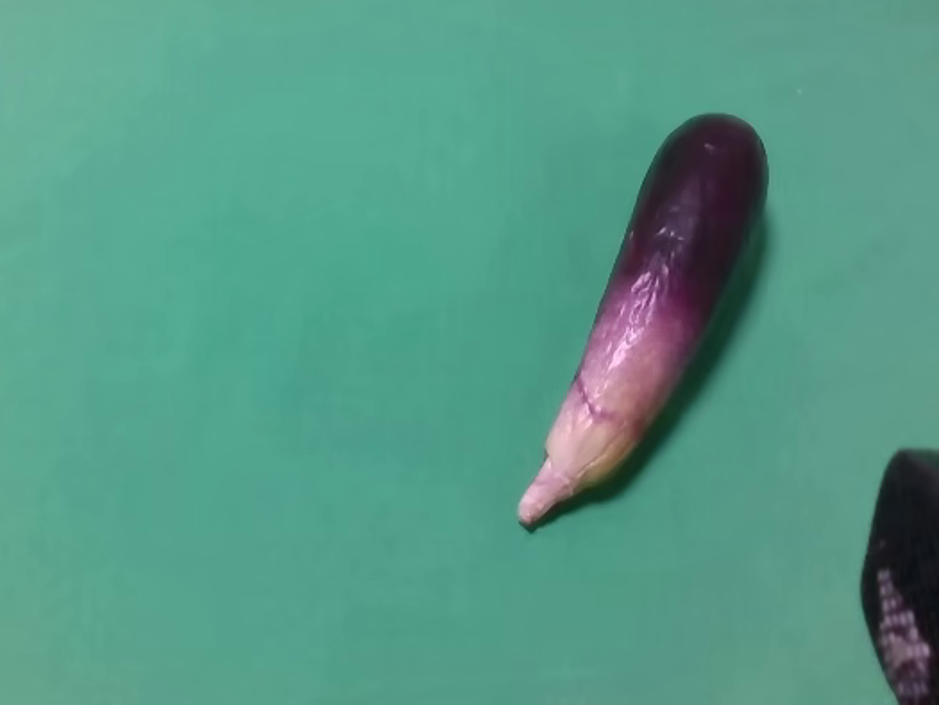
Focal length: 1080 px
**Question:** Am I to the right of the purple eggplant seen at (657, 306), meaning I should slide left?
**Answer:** no

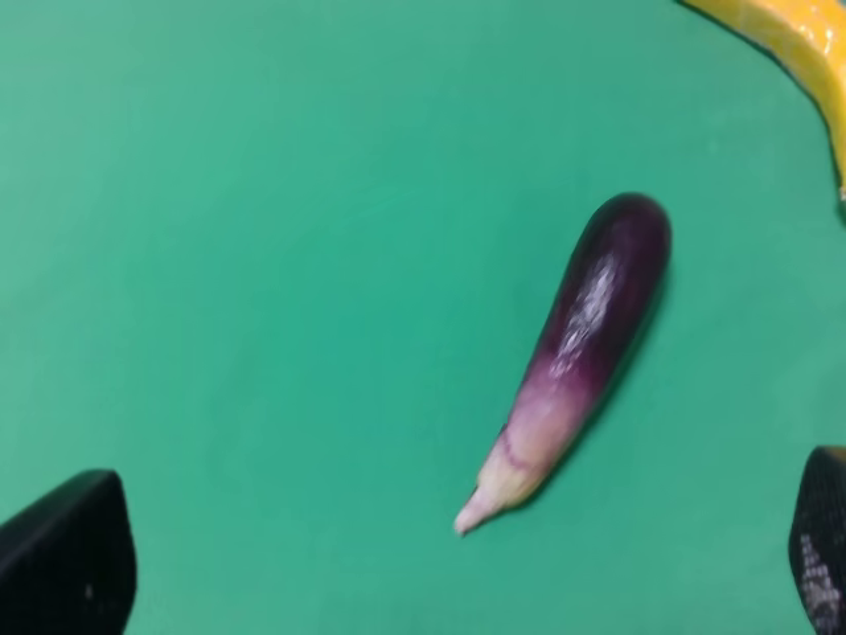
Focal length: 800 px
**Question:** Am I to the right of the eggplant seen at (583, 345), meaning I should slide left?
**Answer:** no

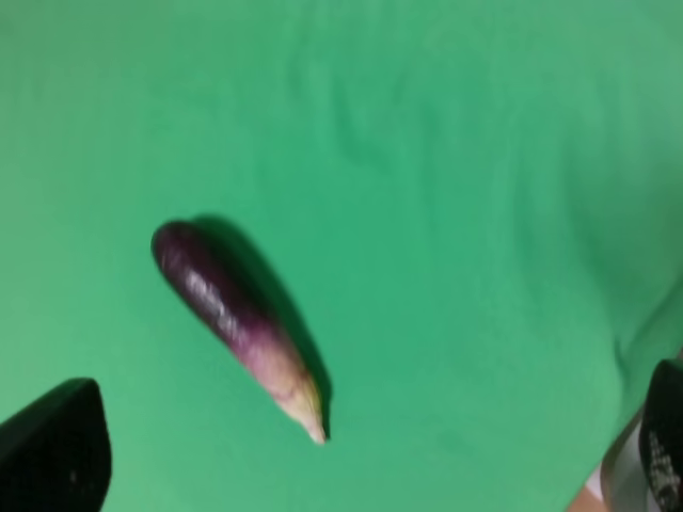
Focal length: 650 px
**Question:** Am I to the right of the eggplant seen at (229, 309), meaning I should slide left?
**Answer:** yes

